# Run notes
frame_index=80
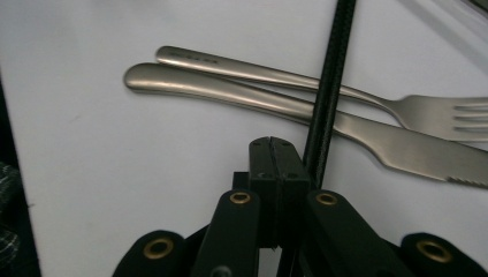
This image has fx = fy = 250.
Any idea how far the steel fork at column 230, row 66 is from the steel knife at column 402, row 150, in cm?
9.4
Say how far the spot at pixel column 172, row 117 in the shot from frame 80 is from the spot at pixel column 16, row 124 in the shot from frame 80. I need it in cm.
8.5
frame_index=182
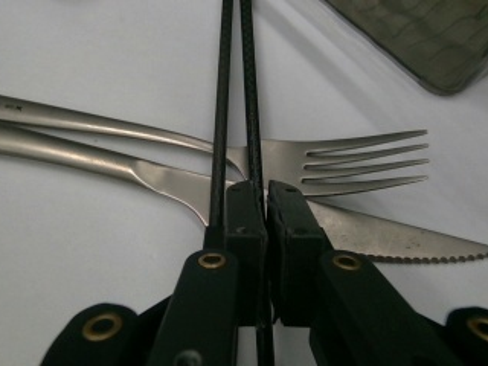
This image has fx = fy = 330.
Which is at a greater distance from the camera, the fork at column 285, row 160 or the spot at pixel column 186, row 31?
spot at pixel column 186, row 31
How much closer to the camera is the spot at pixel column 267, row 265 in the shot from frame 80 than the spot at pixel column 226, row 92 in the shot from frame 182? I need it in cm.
6.0
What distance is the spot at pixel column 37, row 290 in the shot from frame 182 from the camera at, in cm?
10.7
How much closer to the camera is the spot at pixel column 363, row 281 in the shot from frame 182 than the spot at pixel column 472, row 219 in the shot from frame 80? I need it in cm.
4.0
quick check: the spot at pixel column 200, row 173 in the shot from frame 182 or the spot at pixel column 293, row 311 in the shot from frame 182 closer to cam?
spot at pixel column 293, row 311 in the shot from frame 182
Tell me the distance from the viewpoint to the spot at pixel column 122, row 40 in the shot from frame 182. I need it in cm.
15.9
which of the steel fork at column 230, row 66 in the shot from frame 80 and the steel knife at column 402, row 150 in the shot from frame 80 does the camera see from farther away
steel fork
